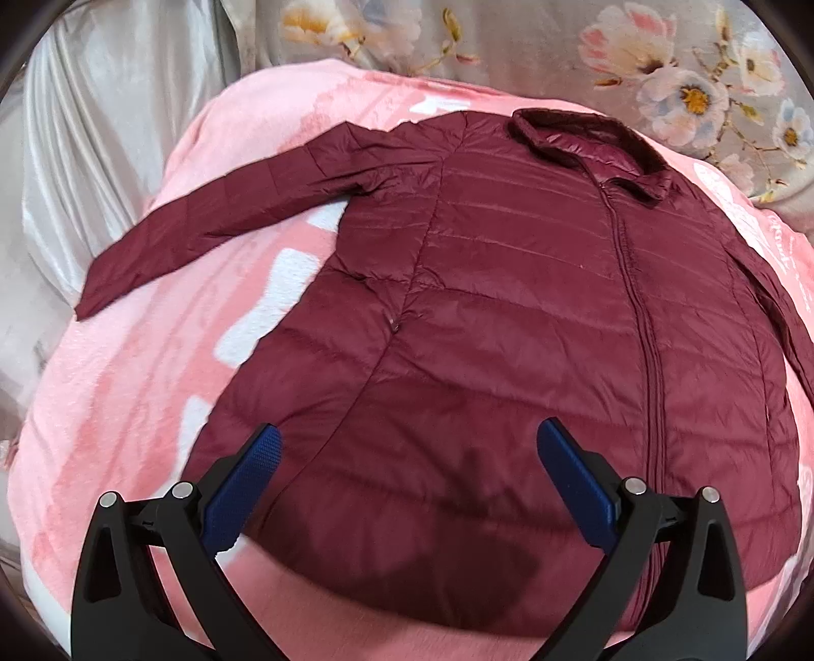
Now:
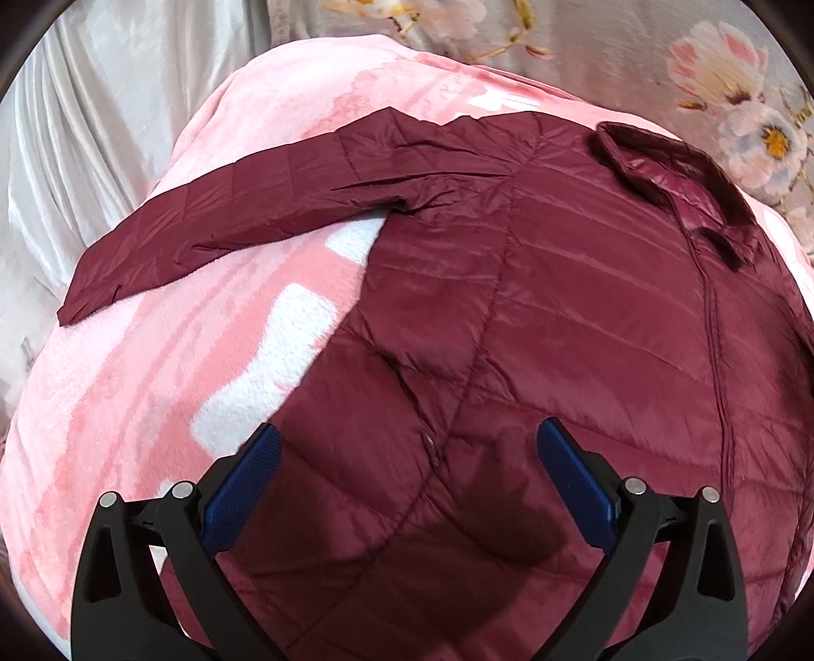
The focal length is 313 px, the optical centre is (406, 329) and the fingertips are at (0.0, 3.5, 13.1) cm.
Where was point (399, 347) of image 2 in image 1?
[364, 268]
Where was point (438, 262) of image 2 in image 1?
[387, 219]
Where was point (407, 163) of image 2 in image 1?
[361, 162]
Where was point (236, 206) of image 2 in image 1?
[233, 205]
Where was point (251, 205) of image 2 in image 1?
[245, 203]
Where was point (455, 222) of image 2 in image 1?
[399, 196]
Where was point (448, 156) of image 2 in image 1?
[392, 153]
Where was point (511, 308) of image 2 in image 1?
[438, 239]
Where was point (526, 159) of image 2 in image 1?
[454, 148]
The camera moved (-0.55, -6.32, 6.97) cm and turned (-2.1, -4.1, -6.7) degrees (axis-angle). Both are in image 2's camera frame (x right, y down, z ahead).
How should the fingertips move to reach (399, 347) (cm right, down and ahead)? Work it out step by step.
Same point in image 1: (364, 268)
Lens distortion: small
With the camera's turn undone = (364, 268) rotated by (2.1, 4.1, 6.7) degrees = (394, 253)
Shift in y = 253 - 347 = -94 px
Pixels from centre = 253 - 329 = -76 px
Depth = (focal length * move down - pixels from centre * move ahead) / shift = (313 * (-6.32) - (-76) * 6.97) / (-94) = (-1978.16 - (-529.72)) / (-94) = -1448.44 / (-94) = 15.4 cm
Right of the camera = (x - centre x) * depth / focal length = (399 - 406) * 15.4 / 313 = -0.3 cm
Down from the camera = (y - centre y) * depth / focal length = (347 - 329) * 15.4 / 313 = 0.9 cm
From the fingertips = (right, down, depth) - fingertips = (-0.3, 0.9, 15.4) - (0.0, 3.5, 13.1) = (-0.3, -2.6, 2.3) cm
Would the fingertips close on that exact spot? no
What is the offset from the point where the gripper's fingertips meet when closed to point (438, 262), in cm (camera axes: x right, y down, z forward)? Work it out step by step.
Same point in image 1: (387, 219)
Lens distortion: too large to triangulate
Estimated depth: about 18.4 cm
Right of the camera = (x - centre x) * depth / focal length = (438 - 406) * 18.4 / 313 = 1.9 cm
Down from the camera = (y - centre y) * depth / focal length = (262 - 329) * 18.4 / 313 = -3.9 cm
From the fingertips = (right, down, depth) - fingertips = (1.9, -3.9, 18.4) - (0.0, 3.5, 13.1) = (1.9, -7.4, 5.3) cm
Would the fingertips close on that exact spot? no
